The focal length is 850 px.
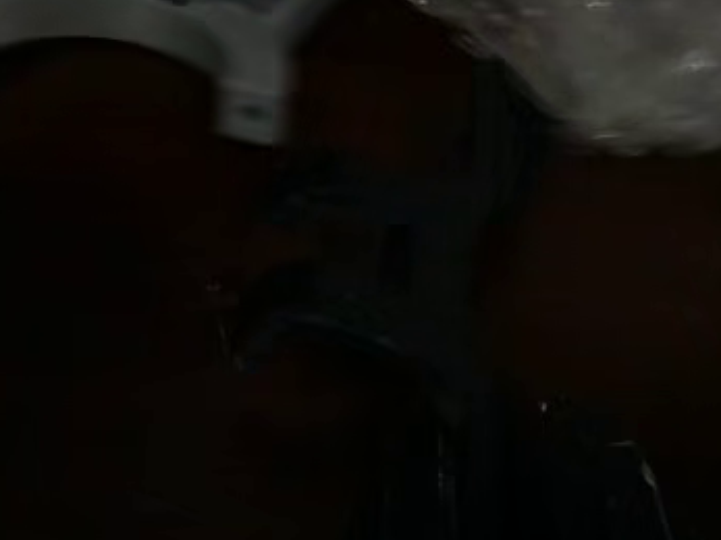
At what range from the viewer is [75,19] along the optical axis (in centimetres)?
19.9

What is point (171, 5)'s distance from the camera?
19.4 centimetres

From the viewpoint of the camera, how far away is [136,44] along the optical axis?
20.2 cm

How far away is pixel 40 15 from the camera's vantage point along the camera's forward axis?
0.644ft

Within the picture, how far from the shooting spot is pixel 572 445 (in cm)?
7.7

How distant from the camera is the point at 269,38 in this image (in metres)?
0.185

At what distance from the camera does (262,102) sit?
17.6cm

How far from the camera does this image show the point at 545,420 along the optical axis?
81 millimetres

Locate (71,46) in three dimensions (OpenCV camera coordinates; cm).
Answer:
(-6.6, -5.1, 20.3)

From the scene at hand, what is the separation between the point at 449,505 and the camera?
0.070 metres
